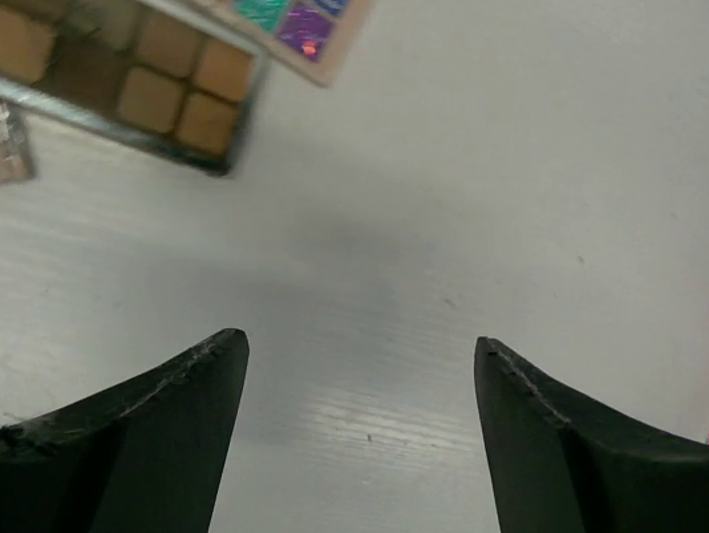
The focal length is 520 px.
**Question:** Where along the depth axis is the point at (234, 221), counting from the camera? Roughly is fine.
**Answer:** 22 cm.

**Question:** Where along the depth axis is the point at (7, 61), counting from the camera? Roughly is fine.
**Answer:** 17 cm.

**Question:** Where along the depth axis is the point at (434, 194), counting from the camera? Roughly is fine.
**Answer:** 24 cm.

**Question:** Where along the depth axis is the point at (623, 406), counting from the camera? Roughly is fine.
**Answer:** 30 cm.

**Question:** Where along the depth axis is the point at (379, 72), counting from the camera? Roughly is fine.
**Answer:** 22 cm.

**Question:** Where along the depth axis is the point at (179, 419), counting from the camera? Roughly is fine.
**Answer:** 11 cm.

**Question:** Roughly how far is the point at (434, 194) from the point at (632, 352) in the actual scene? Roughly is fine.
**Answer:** 16 cm.

